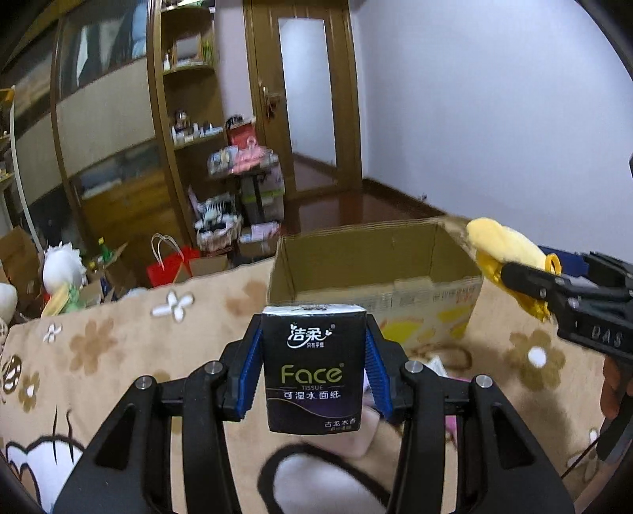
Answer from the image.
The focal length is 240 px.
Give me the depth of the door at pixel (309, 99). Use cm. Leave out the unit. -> 172.6
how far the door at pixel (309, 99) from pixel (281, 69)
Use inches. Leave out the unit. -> 14.2
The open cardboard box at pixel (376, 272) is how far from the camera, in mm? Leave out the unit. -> 384
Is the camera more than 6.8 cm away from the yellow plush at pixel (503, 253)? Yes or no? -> yes
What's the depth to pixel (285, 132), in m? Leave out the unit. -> 1.764
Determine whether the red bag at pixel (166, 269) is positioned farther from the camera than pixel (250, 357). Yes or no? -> yes
